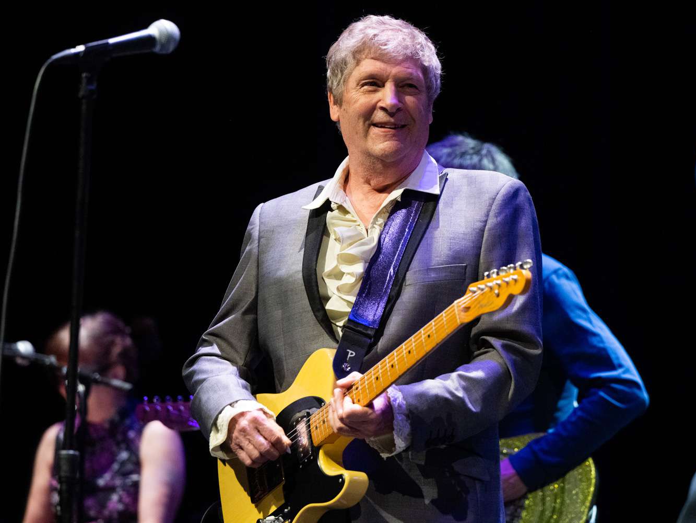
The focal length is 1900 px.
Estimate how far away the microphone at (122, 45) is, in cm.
531.2
